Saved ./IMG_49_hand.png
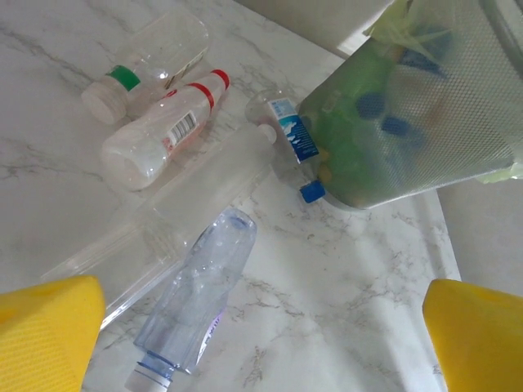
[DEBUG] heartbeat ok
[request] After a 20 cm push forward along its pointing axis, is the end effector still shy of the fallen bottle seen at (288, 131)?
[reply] Yes
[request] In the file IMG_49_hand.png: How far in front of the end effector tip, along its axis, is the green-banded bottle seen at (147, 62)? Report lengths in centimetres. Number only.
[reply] 28.5
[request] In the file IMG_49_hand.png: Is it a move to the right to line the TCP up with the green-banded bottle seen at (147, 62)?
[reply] No
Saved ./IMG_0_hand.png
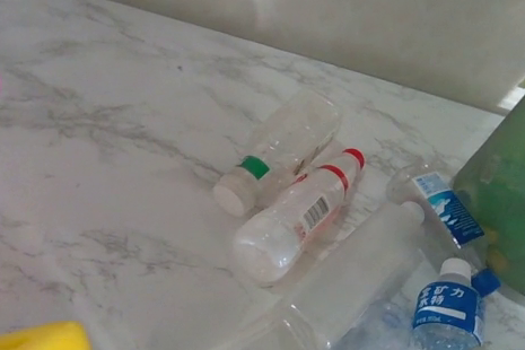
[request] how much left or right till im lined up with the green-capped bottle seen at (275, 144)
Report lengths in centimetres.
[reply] left 3.9
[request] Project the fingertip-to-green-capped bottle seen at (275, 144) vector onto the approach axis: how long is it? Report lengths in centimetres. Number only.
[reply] 34.3
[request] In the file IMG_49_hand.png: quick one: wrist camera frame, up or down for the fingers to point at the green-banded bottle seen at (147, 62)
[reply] up
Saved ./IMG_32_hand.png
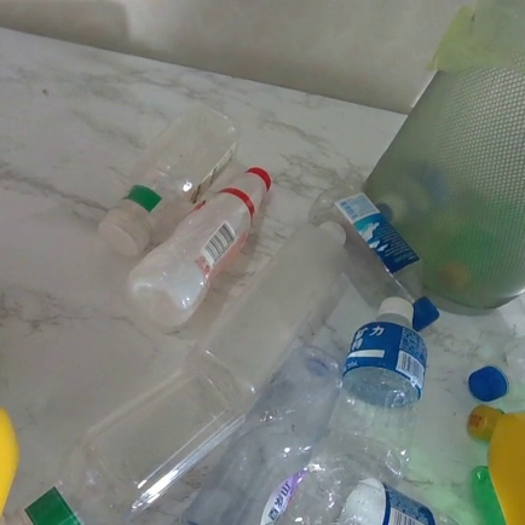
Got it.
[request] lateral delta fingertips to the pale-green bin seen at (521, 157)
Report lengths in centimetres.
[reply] right 20.1
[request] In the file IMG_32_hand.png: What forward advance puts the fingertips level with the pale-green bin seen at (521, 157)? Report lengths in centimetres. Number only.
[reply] 29.3
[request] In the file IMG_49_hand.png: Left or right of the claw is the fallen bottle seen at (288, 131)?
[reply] right
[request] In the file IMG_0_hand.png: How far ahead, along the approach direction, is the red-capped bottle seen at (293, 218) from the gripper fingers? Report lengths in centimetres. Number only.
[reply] 26.6
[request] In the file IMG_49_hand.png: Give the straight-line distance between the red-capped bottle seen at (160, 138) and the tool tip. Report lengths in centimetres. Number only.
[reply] 23.9
